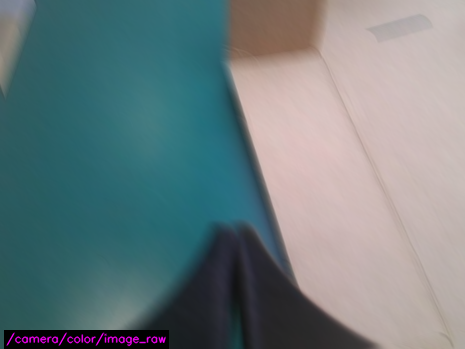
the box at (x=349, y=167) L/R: Right.
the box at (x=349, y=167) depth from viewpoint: 29.3 cm.
